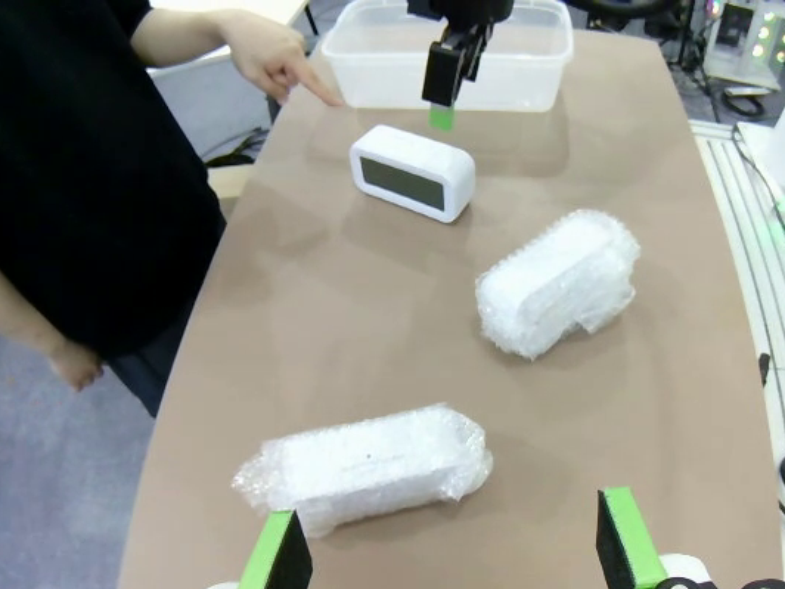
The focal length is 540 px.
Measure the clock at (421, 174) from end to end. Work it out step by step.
True size ~ 14.6 cm
Edge pixels: (350, 147), (473, 194)
Size in the image = sqrt((473 - 350)**2 + (194 - 147)**2) = 132 px
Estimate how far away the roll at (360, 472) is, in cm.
38.6
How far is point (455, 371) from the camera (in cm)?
49.5
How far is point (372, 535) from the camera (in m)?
0.426
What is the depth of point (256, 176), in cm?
64.1
